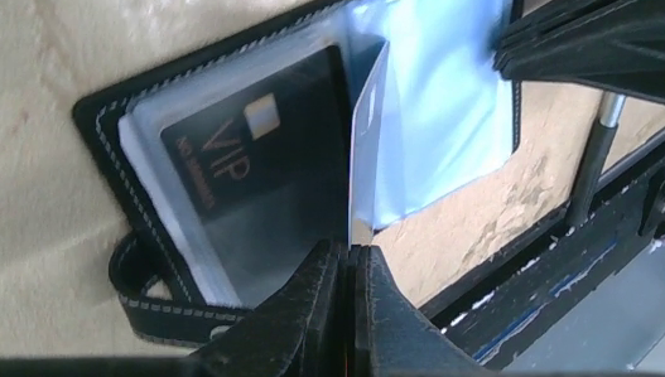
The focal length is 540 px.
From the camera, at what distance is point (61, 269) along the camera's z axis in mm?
149

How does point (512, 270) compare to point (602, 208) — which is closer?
point (512, 270)

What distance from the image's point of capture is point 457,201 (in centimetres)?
25.5

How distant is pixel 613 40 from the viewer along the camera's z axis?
0.170 m

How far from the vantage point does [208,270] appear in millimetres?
168

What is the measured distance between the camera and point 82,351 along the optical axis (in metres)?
0.168

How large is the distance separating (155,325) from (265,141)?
0.056 m

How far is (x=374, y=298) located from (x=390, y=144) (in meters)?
0.098

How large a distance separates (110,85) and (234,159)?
0.121 feet

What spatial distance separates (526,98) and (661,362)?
10.300 feet

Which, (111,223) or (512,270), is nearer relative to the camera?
(111,223)

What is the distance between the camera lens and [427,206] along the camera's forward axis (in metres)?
0.226

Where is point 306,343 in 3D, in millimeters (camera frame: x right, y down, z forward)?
(-4, 22, 80)

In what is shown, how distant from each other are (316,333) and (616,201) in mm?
374

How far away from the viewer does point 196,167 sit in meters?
0.146

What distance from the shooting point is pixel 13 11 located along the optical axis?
0.110 metres

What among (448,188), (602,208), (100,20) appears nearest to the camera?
(100,20)

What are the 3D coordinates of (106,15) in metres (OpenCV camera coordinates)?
(-0.049, -0.038, 0.120)

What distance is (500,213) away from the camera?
0.292 m

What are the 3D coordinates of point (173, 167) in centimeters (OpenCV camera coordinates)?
(-4.0, -0.6, 14.3)

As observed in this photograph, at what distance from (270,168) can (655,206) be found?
40.3 centimetres

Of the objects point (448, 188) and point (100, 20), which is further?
point (448, 188)

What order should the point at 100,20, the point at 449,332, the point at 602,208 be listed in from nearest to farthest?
the point at 100,20
the point at 449,332
the point at 602,208
